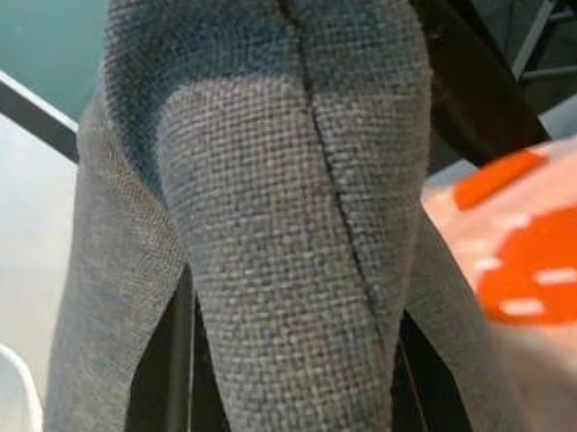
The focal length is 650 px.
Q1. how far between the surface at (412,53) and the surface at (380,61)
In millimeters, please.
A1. The distance is about 4 mm.

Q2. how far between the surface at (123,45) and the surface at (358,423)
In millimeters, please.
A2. The distance is about 45 mm.

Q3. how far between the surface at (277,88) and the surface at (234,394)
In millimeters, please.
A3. The distance is about 30 mm.

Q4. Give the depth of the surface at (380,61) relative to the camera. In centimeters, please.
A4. That's 6.5 cm.

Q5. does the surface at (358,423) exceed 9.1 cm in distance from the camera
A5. no

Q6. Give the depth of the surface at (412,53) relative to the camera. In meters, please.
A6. It's roughly 0.067 m from the lens.

